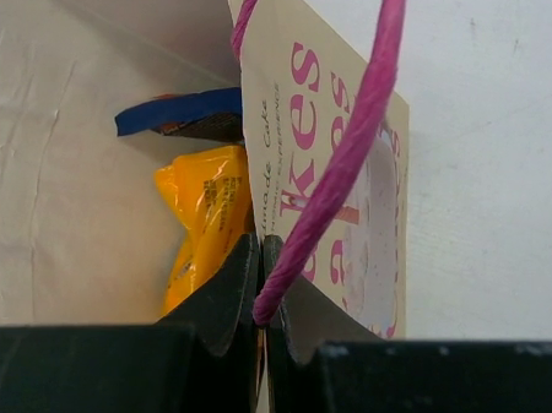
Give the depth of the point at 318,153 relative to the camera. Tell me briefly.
19 centimetres or so.

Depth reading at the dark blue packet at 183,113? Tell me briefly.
That's 26 centimetres.

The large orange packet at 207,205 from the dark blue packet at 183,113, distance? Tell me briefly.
They're about 5 centimetres apart.

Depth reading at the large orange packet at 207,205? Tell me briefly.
27 centimetres or so.

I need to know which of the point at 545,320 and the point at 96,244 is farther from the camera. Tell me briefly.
The point at 545,320 is more distant.

